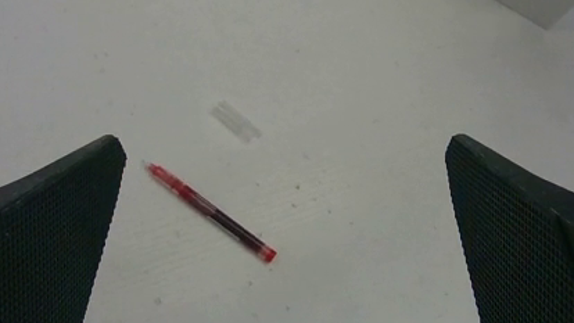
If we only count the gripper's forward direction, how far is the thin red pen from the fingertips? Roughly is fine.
12 centimetres
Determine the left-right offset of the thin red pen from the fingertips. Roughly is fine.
left: 6 centimetres
